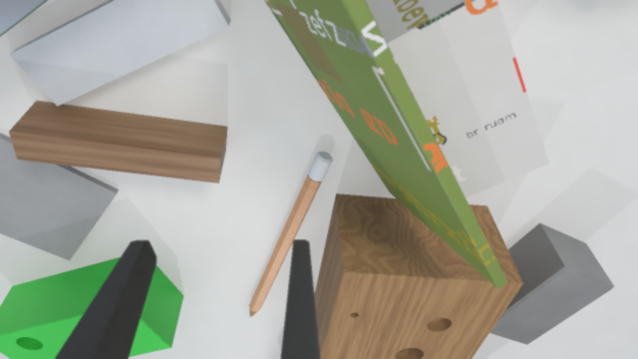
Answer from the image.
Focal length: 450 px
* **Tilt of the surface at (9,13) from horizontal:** 0°
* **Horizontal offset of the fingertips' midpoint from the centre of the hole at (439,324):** 142 mm
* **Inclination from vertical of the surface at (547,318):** 90°
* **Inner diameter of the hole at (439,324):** 12 mm
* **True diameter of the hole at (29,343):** 13 mm
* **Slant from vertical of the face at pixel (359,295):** 90°
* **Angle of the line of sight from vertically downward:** 40°
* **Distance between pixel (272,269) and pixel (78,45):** 145 mm
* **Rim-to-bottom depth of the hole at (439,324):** 6 mm
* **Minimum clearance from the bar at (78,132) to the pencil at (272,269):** 39 mm
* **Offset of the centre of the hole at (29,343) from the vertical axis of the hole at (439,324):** 215 mm
